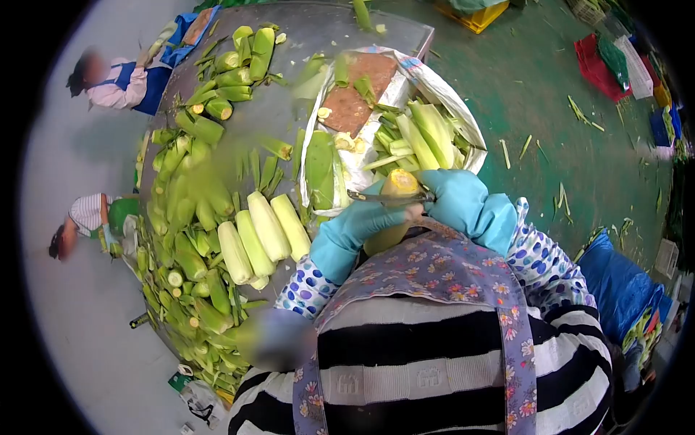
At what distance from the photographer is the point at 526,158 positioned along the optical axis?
3.890ft

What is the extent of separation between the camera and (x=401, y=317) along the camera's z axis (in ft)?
0.561

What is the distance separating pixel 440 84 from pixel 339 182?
373mm

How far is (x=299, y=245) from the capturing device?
1.859 feet

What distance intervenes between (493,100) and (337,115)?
130.3 centimetres

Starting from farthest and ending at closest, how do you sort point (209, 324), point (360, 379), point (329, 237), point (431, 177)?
point (209, 324) → point (329, 237) → point (431, 177) → point (360, 379)

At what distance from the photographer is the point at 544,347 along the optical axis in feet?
0.395

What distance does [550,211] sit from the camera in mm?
1190

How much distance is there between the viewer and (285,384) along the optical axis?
16.1 cm

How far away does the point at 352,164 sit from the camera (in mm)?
545

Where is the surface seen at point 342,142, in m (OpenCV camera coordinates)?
(-0.043, -0.176, 0.503)

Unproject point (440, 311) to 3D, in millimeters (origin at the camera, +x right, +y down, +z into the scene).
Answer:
(67, 79, 167)

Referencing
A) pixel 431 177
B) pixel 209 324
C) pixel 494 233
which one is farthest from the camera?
pixel 209 324

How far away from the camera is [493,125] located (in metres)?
1.202

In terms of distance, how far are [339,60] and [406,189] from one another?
1.281 ft

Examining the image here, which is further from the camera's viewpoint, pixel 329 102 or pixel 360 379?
pixel 329 102

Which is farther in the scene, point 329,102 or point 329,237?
point 329,102

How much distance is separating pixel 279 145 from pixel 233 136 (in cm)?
23.3

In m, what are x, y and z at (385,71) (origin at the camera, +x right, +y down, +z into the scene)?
(0.062, -0.355, 0.458)

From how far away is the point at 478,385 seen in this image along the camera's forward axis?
0.393 feet

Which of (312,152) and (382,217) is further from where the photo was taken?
(312,152)

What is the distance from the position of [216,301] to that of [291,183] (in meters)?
0.563

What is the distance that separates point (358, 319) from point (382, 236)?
8.76 inches
